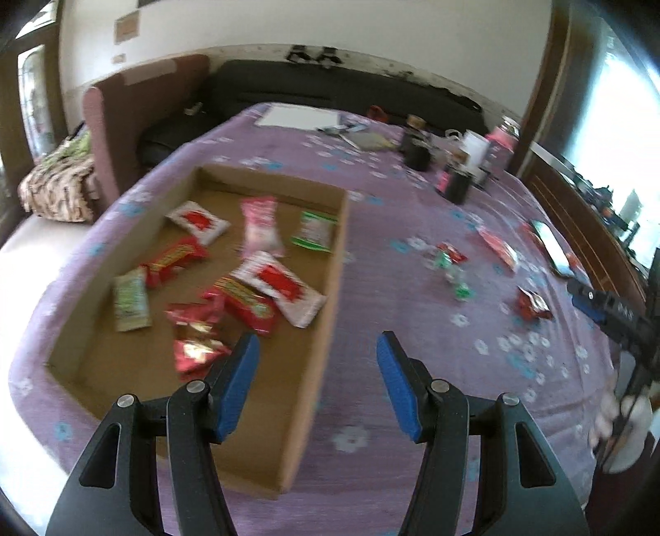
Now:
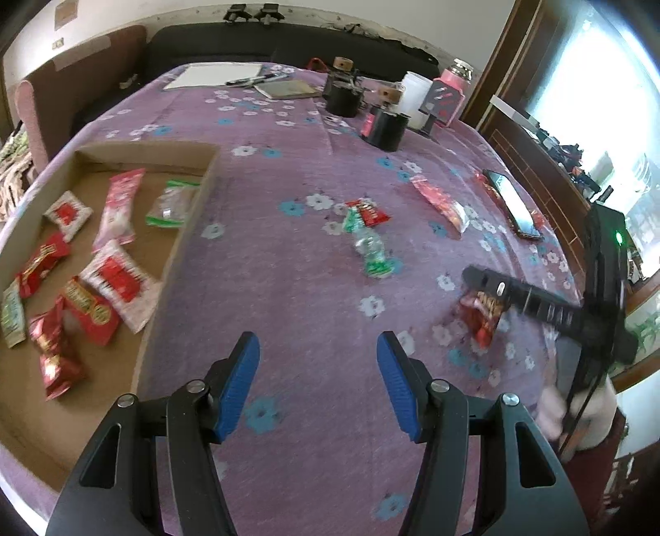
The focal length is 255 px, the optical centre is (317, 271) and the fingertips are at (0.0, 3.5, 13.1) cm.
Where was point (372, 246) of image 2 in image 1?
[459, 278]
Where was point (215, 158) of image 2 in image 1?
[346, 201]
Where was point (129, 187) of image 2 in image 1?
[269, 211]
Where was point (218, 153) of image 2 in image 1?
[346, 197]
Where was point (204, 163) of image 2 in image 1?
[335, 203]
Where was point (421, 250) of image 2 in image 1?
[487, 284]
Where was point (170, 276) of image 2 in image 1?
[337, 285]
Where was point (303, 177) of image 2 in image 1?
[403, 223]
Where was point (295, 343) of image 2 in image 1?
[416, 342]
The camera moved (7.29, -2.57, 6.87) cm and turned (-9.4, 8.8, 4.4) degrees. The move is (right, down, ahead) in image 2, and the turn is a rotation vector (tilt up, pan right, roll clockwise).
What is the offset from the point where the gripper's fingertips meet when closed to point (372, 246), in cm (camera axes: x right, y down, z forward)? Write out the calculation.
In image 1: (459, 278)
Lens distortion: too large to triangulate
Estimated depth ~ 20.7 cm
Right of the camera = (x - centre x) * depth / focal length = (372 - 317) * 20.7 / 255 = 4.5 cm
Down from the camera = (y - centre y) * depth / focal length = (246 - 271) * 20.7 / 255 = -2.0 cm
From the fingertips = (right, down, depth) - fingertips = (4.5, -2.0, 20.7) - (0.0, 3.5, 13.1) = (4.5, -5.5, 7.6) cm
Is that point where the fingertips would close? no
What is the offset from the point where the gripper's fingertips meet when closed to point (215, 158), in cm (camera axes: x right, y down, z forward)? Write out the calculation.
In image 1: (346, 201)
Lens distortion: too large to triangulate
Estimated depth ~ 19.2 cm
Right of the camera ~ -8.8 cm
Down from the camera ~ -9.7 cm
From the fingertips = (right, down, depth) - fingertips = (-8.8, -9.7, 19.2) - (0.0, 3.5, 13.1) = (-8.8, -13.2, 6.1) cm
Is that point where the fingertips would close? no
